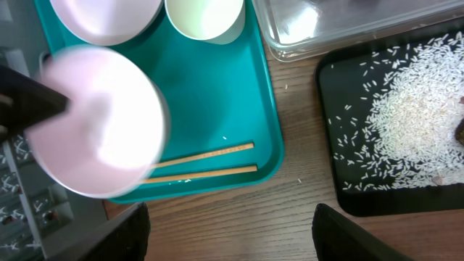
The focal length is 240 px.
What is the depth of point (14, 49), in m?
0.308
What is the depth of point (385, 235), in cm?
29.9
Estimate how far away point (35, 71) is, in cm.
32.8
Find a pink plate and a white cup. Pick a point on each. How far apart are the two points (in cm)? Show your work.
Pink plate: pixel (97, 145), depth ≈ 24.1 cm
White cup: pixel (208, 20), depth ≈ 23.2 cm
Difference across the image ≈ 16.9 cm
Depth difference = 24.1 - 23.2 = 0.9 cm
Total distance = sqrt(difference across the image^2 + depth difference^2) = sqrt(16.9^2 + 0.9^2) = 16.9 cm
